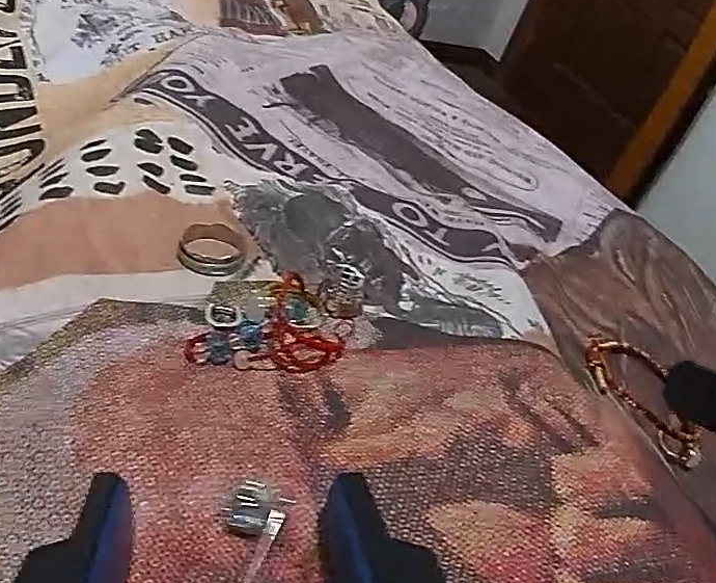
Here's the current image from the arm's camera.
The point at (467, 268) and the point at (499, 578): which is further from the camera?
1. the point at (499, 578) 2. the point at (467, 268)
2.
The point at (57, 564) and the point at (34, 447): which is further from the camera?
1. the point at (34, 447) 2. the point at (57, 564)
1.
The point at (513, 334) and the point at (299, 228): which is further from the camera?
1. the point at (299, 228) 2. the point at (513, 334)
1.
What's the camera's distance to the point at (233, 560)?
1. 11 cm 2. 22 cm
1.
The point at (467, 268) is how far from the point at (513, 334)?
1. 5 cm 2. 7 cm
1.
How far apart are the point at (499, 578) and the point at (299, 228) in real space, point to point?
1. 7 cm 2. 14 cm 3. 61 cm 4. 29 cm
2.
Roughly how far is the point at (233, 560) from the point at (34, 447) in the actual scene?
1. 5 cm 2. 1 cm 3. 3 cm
1.
